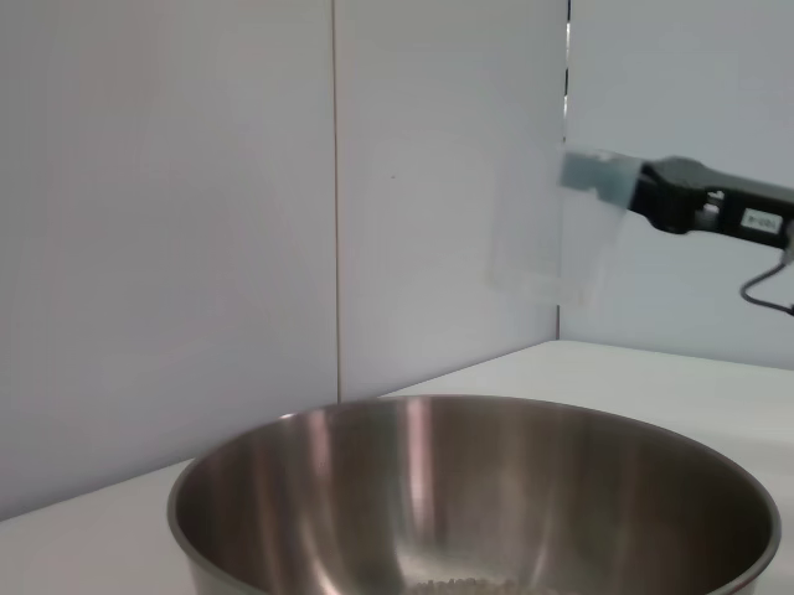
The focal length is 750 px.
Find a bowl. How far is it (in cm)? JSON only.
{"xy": [496, 485], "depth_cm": 36.7}
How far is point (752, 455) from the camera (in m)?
0.553
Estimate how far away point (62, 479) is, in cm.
49.9
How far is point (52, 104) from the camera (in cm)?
46.5
